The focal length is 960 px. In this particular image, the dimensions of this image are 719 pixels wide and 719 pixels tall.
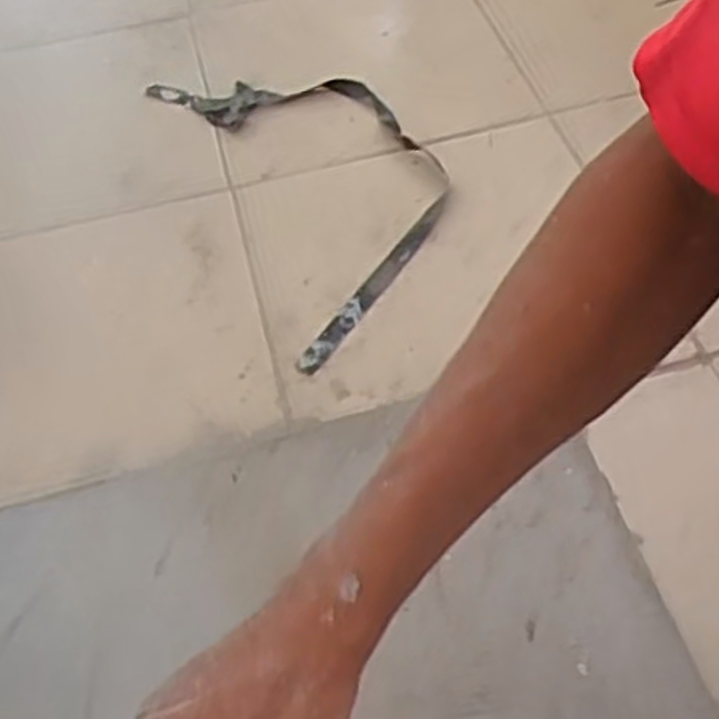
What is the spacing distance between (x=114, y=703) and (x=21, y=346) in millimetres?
294

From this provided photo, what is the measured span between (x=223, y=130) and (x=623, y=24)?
0.43 m

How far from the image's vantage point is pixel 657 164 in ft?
1.26

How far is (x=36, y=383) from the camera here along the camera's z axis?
736mm

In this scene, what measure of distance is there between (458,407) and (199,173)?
0.56 metres

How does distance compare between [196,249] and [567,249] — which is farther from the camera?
[196,249]

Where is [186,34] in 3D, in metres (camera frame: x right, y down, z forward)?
(-0.189, -0.355, 1.030)

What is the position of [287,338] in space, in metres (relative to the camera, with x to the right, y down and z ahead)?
(-0.055, -0.017, 0.747)

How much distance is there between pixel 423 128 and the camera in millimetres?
880

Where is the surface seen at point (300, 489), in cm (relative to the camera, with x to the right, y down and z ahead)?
(-4.0, 8.7, 67.1)

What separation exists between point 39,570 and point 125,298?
0.764 feet

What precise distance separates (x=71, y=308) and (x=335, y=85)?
337 mm

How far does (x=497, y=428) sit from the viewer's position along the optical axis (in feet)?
1.30

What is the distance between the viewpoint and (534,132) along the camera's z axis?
874 millimetres

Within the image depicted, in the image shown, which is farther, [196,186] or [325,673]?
[196,186]

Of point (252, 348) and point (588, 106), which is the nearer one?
point (252, 348)

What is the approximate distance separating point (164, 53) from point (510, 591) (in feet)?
2.28

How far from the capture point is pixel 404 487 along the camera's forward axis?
390 mm

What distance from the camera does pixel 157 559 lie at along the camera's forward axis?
0.65 metres

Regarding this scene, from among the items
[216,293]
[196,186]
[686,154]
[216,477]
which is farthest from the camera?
[196,186]

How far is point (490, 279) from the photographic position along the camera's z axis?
29.87 inches

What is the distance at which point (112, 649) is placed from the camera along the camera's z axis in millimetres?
622

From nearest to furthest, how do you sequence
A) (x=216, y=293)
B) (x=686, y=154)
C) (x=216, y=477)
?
(x=686, y=154) < (x=216, y=477) < (x=216, y=293)
